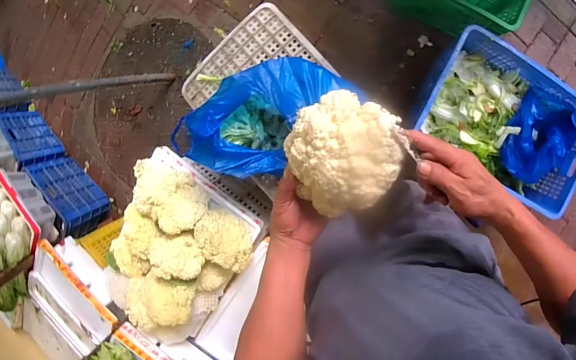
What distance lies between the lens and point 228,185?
1.23m

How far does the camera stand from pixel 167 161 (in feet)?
3.59

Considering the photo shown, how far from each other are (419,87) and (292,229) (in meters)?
0.98

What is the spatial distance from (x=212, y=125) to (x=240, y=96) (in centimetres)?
10.3

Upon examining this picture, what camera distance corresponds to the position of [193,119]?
0.81m

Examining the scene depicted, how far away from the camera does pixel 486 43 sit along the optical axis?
85.4 centimetres

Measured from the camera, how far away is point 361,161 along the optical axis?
0.39 metres

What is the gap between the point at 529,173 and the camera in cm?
96.1

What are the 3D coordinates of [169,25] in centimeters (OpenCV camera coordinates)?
(-57.2, -67.2, 138.8)

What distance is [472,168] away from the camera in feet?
1.16

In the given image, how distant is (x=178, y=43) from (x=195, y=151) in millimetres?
782

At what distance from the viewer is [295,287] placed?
1.583 feet

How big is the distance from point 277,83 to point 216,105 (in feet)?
0.52

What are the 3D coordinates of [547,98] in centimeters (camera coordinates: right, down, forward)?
(90.3, -29.0, 93.9)

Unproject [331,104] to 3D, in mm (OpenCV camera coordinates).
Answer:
(50, -89, 396)

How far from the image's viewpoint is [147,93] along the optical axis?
1.49 m

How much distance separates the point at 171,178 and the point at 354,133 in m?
0.81
